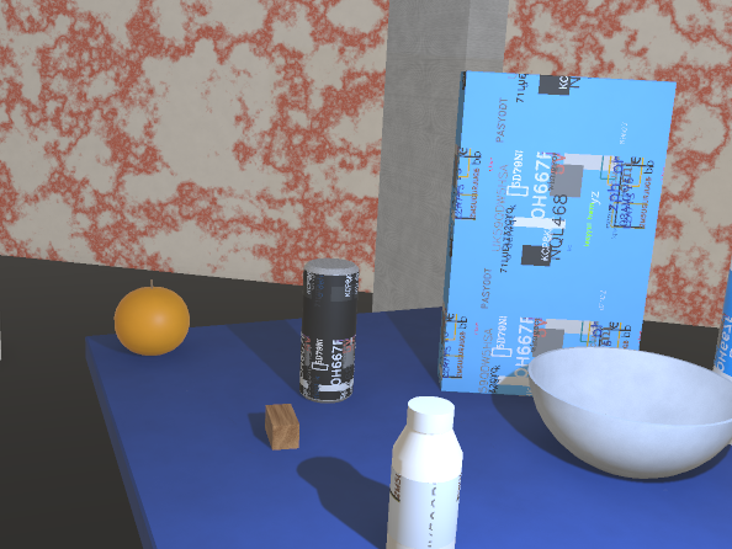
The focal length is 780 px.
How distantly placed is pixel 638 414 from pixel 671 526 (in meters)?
0.166

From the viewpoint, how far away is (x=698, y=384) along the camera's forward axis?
2.324 ft

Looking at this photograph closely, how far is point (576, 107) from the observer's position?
2.405 ft

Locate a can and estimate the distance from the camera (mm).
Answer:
(328, 330), 737 mm

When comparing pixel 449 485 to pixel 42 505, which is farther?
pixel 42 505

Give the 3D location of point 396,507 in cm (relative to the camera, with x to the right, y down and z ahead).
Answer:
(2.0, 15.1, 50.9)

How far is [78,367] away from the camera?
2.448 meters

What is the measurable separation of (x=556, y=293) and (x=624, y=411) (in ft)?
0.423

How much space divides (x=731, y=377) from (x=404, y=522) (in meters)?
0.374

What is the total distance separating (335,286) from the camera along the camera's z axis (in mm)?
728

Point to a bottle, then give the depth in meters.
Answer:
[424,485], 0.495 meters

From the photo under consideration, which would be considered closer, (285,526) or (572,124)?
(285,526)

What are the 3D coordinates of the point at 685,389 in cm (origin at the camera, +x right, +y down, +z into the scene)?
(29.2, 10.5, 71.6)

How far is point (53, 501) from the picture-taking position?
5.564 ft

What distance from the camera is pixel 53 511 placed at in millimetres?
1659

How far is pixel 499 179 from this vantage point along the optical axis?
750 mm

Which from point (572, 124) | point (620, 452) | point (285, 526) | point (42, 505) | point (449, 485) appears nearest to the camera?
point (449, 485)

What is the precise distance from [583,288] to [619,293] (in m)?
0.036

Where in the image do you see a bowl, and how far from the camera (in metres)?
(635, 399), 0.738 metres

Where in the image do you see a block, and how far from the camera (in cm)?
[281,426], 65.7 cm

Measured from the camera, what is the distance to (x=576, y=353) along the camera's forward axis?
744mm
